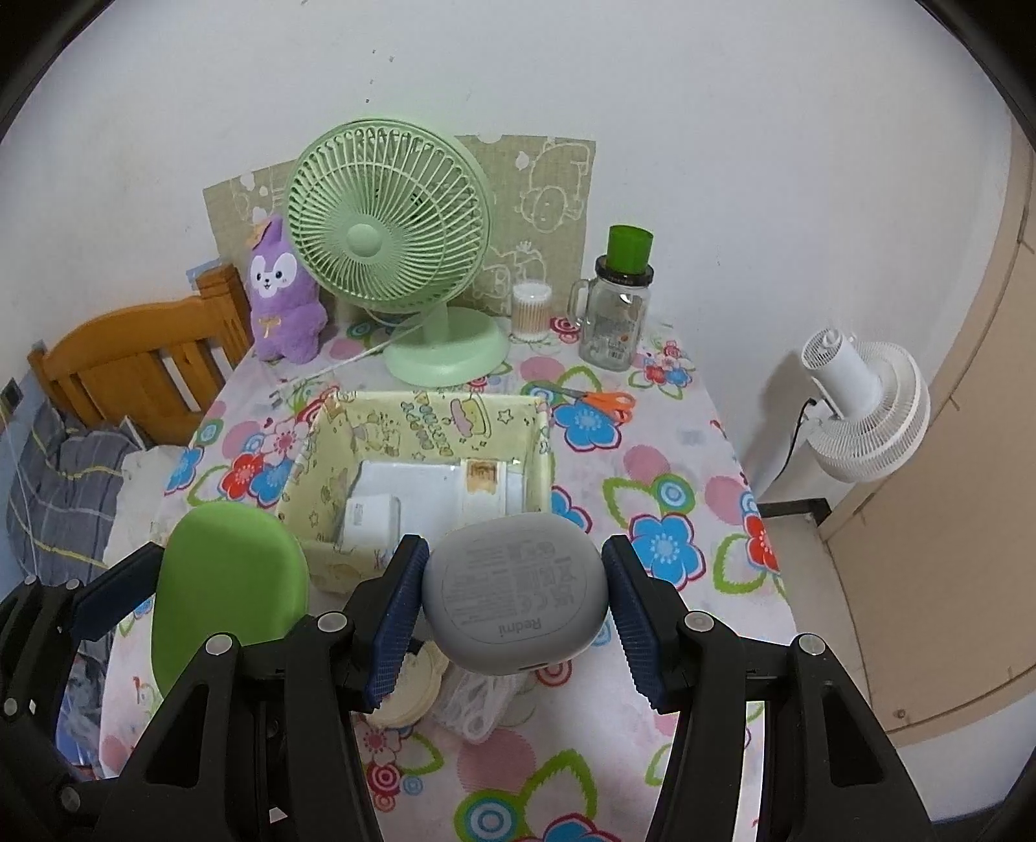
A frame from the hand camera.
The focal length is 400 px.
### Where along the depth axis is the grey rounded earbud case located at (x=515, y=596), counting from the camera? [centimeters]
9.9 cm

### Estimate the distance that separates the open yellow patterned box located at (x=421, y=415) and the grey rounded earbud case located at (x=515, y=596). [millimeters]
270 mm

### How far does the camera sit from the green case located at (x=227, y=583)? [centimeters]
10.6 cm

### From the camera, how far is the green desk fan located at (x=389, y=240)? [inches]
12.2 in

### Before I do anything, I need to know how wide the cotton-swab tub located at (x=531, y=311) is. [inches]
2.2 in

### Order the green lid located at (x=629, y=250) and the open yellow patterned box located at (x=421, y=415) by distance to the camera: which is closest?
the open yellow patterned box

